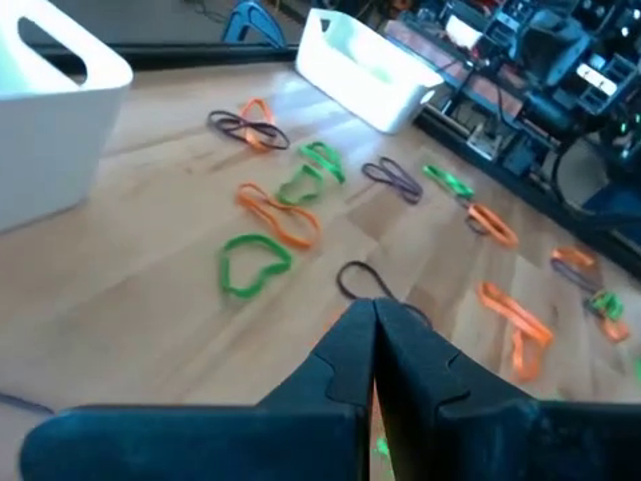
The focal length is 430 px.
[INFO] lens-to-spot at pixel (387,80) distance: 69 centimeters
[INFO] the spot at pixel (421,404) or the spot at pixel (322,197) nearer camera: The spot at pixel (421,404)
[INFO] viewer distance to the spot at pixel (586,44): 45 centimeters
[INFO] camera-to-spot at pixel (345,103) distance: 60 centimeters
